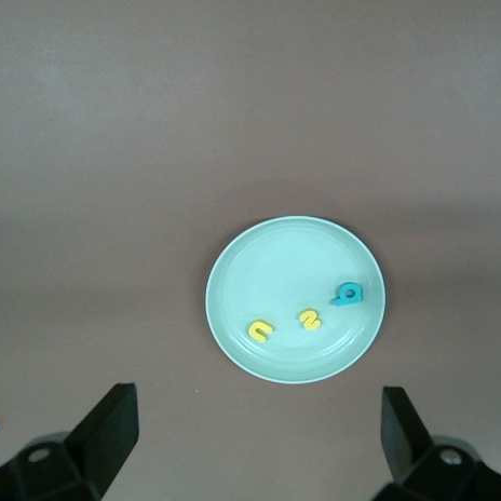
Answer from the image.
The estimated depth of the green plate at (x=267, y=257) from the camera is 46.8 centimeters.
